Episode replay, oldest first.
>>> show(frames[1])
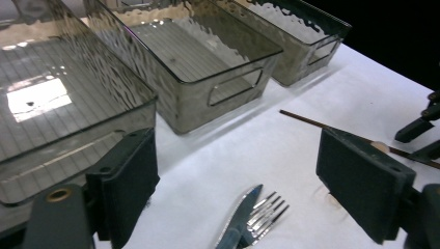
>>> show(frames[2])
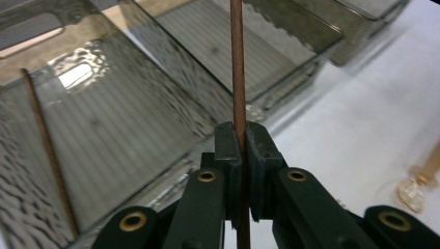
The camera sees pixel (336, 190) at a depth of 0.234 metres.
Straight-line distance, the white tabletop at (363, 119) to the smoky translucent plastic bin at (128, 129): 0.284 metres.
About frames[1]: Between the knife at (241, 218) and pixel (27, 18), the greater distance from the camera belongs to pixel (27, 18).
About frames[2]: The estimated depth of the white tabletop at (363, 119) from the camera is 0.279 metres.
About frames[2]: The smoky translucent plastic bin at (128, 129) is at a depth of 0.257 metres.
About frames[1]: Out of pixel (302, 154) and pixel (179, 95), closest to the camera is pixel (179, 95).
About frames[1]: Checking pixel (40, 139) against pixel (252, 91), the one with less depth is pixel (40, 139).
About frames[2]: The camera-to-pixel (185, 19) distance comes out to 0.359 metres.
